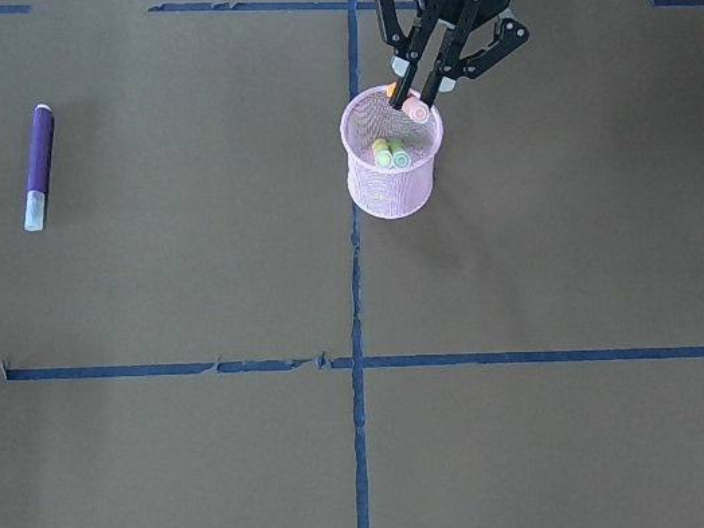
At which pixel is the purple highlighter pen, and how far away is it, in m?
(42, 133), 0.905 m
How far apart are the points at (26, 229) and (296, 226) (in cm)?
25.2
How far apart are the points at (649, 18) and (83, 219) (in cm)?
62.5
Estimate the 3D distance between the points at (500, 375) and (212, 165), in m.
0.348
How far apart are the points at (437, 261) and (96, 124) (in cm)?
36.7
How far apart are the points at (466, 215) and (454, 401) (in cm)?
18.4
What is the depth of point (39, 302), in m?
0.845
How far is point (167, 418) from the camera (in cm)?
80.8
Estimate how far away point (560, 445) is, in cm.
81.1
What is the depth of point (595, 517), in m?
0.787
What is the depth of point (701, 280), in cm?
88.3
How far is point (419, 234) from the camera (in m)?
0.887
